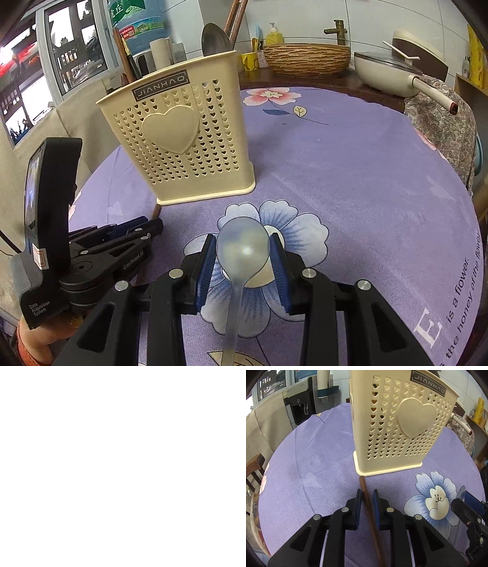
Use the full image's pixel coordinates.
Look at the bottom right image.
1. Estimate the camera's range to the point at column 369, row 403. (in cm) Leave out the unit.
6.2
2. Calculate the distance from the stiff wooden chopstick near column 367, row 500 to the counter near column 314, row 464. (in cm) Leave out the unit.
11.9
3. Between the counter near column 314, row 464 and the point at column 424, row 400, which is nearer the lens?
point at column 424, row 400
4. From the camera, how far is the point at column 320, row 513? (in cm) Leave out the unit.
10.7
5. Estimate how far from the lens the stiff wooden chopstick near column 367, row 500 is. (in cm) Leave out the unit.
12.1
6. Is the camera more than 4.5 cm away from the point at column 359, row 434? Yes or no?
Yes
